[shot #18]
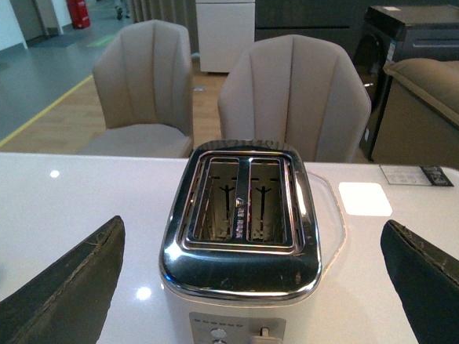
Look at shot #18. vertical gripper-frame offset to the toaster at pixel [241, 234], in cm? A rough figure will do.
15 centimeters down

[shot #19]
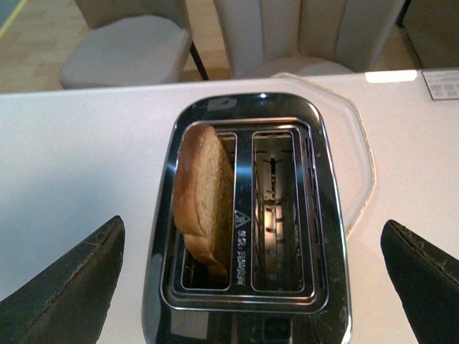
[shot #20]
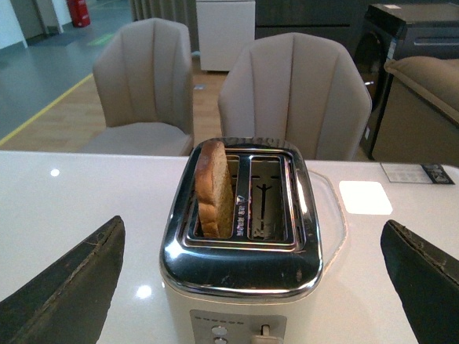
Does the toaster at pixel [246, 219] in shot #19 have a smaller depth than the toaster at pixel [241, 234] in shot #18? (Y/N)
Y

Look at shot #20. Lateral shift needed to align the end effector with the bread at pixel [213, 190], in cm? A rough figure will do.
2 centimeters to the left

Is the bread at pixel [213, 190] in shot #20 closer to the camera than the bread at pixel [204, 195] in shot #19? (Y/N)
N

